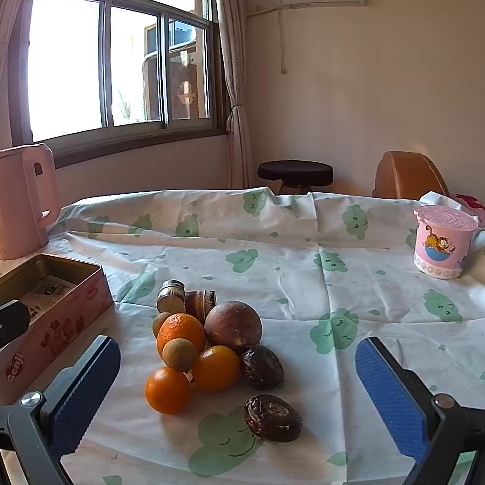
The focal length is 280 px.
1. Which is closest to the camera between the pink cartoon cup @ (444, 240) and the small tan longan @ (180, 354)?
the small tan longan
2. Give me the width of the small tan longan @ (180, 354), please. Answer in inches.
1.0 inches
3. Tell me the distance from the camera to the brown round fruit @ (233, 325). Answer in inches.
8.8 inches
4. Please determine how far apart the pink cartoon cup @ (444, 240) and the brown round fruit @ (233, 325) are. Answer in inches.
12.0 inches
